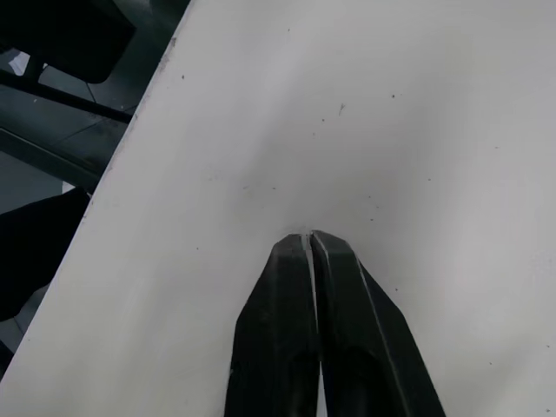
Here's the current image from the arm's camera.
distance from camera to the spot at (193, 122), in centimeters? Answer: About 10.5 cm
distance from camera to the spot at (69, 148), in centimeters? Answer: About 83.7 cm
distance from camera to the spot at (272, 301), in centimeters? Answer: About 6.5 cm
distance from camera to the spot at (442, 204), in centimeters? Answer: About 10.1 cm
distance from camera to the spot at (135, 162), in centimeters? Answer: About 10.8 cm
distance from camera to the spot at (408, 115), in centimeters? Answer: About 10.0 cm
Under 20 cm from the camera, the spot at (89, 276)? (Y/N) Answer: Y
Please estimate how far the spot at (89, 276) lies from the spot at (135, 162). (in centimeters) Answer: About 4.4 cm
